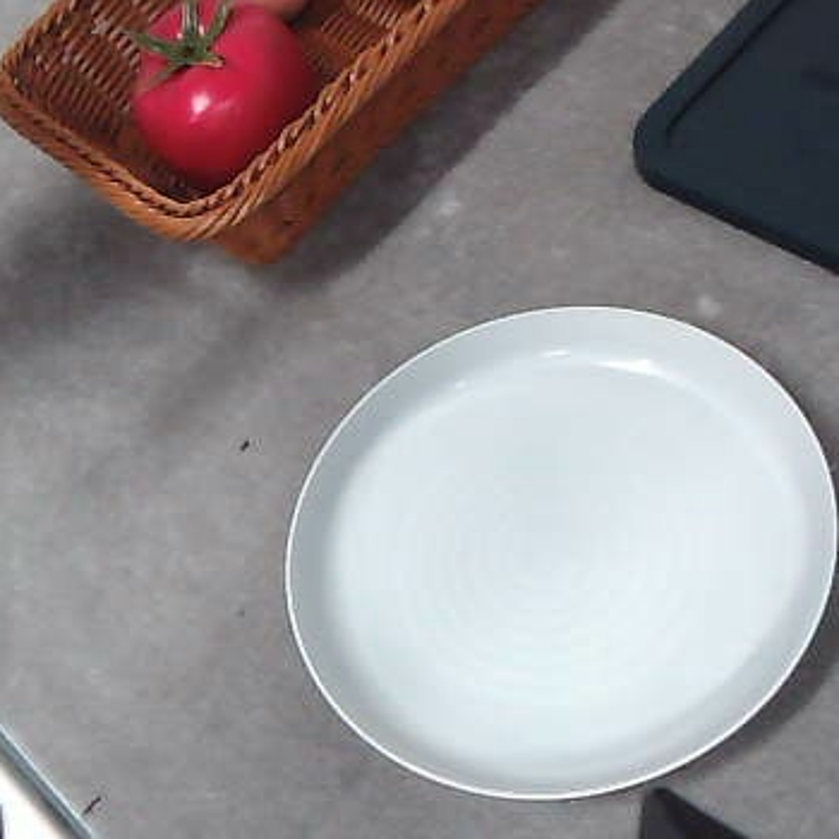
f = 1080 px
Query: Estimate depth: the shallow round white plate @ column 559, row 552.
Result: 38.0 cm or so.
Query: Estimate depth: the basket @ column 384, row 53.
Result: 43.2 cm or so.
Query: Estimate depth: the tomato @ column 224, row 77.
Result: 44.8 cm or so.
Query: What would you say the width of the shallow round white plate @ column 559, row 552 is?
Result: 18.4 cm
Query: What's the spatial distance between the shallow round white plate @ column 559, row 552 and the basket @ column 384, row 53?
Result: My estimate is 21.4 cm.
